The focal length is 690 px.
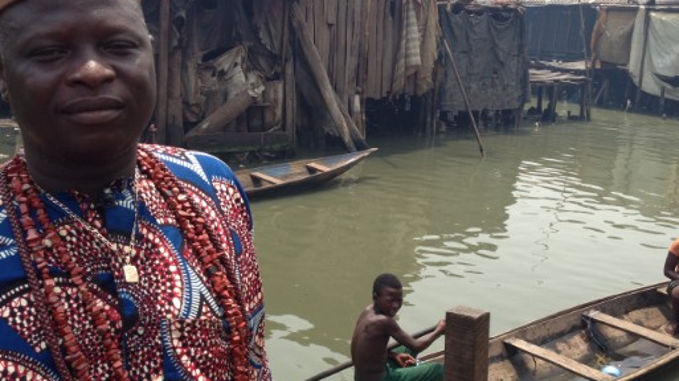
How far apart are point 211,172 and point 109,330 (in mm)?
452

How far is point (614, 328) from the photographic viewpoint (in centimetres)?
655

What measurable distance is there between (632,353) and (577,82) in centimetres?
1706

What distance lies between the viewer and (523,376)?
5.61 m

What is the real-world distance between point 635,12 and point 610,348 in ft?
69.3

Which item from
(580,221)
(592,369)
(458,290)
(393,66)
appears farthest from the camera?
(393,66)

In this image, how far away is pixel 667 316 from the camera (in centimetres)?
705

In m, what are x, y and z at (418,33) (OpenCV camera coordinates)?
(1.78, -3.52, 15.52)

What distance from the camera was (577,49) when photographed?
98.0 ft

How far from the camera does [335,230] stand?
9.39 m

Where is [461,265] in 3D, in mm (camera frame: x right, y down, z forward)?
(1458, 896, 8317)

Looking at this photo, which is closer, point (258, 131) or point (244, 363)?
point (244, 363)

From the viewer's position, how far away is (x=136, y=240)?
128cm

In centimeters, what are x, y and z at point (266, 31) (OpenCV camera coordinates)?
(-133, -292, 1258)

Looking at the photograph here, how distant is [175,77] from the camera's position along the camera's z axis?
447 inches

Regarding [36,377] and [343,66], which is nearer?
[36,377]

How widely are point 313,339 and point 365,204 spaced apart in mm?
4734

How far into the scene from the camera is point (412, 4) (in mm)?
15170

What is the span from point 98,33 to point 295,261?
23.3 ft

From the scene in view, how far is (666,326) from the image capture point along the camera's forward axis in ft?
22.7

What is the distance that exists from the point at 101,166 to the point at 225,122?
36.1ft

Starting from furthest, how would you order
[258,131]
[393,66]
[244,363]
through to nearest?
[393,66] > [258,131] > [244,363]

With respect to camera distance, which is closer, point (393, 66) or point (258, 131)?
point (258, 131)
